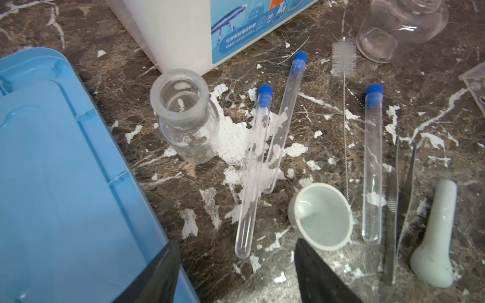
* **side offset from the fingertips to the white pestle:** right 17.6cm
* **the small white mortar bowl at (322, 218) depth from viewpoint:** 14.3cm
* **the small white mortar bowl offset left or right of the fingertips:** right 7.5cm
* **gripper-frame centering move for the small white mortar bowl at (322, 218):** right 7.5cm, down 2.4cm
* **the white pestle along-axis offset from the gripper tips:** 3.8cm
